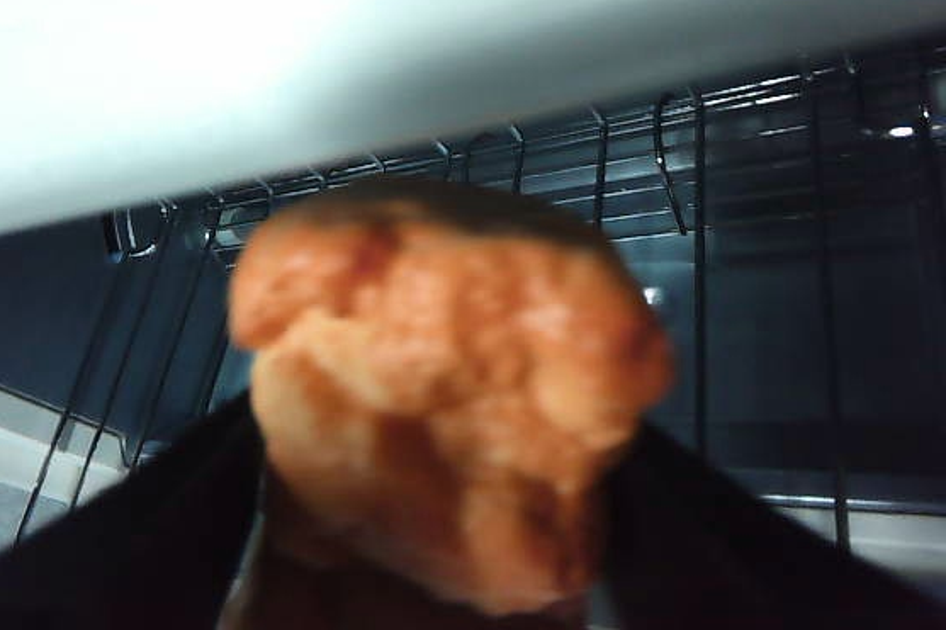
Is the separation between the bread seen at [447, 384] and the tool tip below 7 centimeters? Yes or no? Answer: Yes.
